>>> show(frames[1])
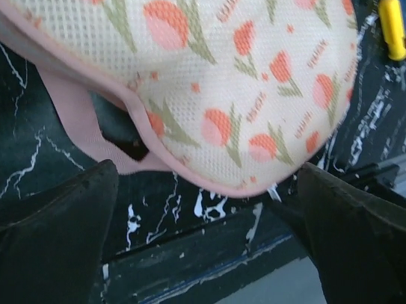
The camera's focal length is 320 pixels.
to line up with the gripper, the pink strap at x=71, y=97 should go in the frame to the right.
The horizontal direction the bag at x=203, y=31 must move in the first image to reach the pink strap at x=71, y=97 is left.
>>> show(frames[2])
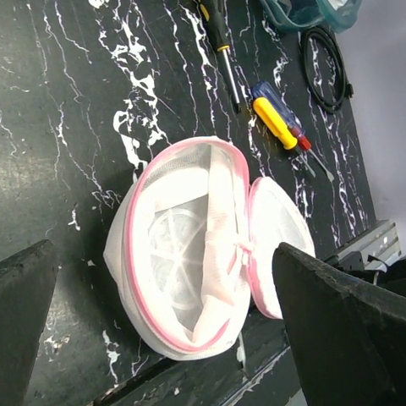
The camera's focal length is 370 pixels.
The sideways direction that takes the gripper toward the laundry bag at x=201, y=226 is right.
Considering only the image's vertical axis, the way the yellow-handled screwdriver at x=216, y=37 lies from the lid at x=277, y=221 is up.
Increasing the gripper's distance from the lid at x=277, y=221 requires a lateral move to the left.
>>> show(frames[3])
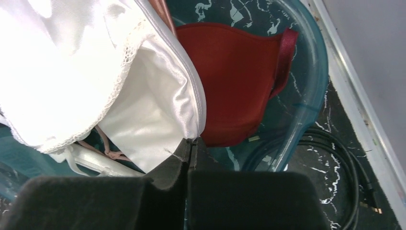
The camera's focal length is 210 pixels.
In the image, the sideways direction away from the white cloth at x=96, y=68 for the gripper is right.
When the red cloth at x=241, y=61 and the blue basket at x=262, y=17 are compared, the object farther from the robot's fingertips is the blue basket.
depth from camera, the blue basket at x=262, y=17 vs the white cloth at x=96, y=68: farther
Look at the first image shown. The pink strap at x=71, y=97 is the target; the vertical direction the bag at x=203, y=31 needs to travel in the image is down.
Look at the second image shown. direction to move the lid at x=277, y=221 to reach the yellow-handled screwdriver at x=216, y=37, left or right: left
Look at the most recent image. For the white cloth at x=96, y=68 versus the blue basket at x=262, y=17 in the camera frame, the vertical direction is down.
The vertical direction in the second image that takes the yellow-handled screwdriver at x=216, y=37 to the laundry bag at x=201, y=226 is down.
